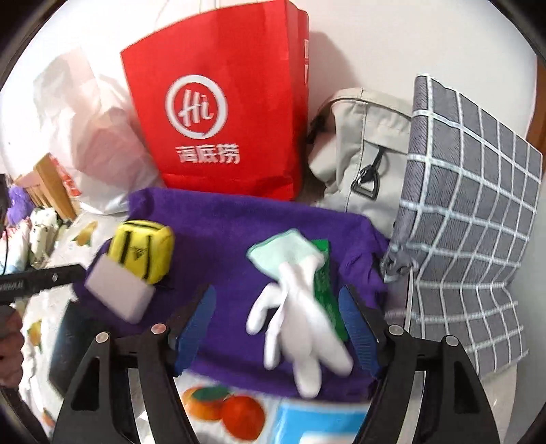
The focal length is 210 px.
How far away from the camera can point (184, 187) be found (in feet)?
1.012

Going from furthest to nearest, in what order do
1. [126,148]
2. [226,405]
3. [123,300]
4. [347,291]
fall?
[126,148], [123,300], [226,405], [347,291]

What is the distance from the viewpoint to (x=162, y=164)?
28.4 centimetres

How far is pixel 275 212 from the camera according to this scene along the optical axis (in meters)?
0.264

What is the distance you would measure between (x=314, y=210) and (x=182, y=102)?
0.210 metres

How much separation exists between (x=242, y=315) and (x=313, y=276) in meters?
0.083

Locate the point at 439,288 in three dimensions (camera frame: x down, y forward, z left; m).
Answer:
(0.066, 0.187, -0.191)

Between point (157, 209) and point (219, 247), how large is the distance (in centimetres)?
13.0

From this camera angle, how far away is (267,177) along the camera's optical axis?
26.0 cm

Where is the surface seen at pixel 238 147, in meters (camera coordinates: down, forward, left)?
(-0.102, 0.234, 0.047)

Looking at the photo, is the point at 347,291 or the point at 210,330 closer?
the point at 347,291

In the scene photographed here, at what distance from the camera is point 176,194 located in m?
0.288

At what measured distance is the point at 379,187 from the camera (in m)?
0.218

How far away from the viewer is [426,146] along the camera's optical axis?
135mm

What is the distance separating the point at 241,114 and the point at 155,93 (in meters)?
0.125

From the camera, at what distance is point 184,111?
8.10 inches

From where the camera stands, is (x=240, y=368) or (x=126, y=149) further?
(x=126, y=149)
